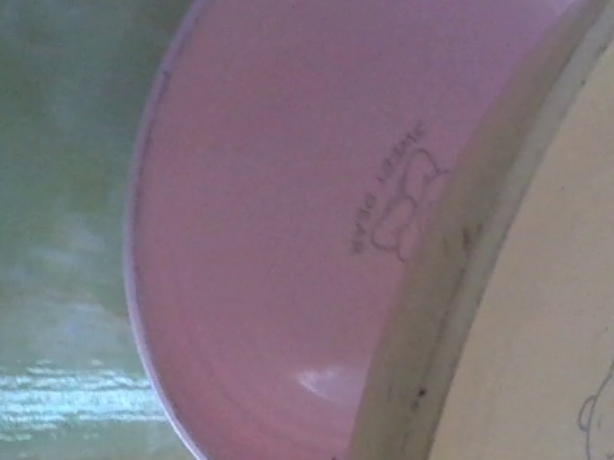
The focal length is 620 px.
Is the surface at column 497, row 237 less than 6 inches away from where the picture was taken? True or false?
True
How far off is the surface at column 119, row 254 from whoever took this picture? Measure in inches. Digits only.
6.4
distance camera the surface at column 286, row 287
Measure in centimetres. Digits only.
18.6
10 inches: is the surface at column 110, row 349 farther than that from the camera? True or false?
False
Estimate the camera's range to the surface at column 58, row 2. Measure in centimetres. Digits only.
14.5
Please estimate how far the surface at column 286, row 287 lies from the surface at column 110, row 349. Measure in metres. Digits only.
0.053
